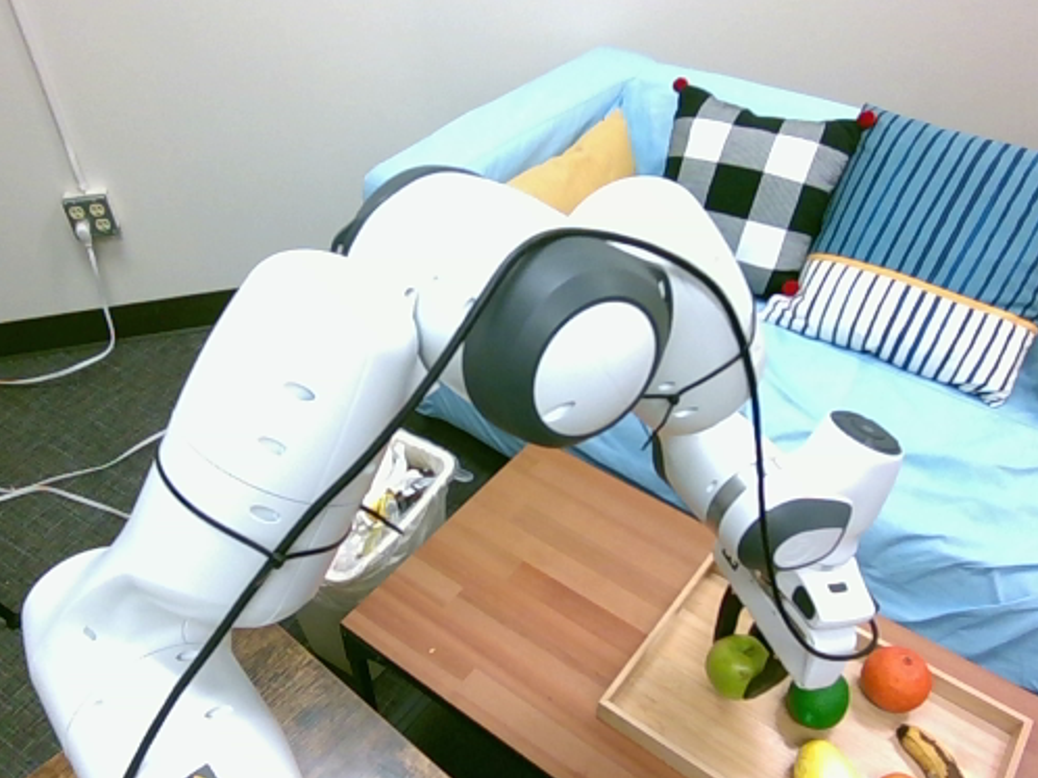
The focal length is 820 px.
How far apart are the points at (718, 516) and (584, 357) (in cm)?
39.3
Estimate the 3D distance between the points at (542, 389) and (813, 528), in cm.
40.8
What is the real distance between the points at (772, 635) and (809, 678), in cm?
6.7
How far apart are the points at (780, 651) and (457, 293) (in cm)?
59.8
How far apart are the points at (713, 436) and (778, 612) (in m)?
0.215
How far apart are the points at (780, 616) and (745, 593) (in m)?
0.062
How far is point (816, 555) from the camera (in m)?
0.720
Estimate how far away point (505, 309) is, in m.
0.382
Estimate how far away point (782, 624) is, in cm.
83.1
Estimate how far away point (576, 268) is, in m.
0.381
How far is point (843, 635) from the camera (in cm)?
77.6
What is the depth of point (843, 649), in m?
0.777
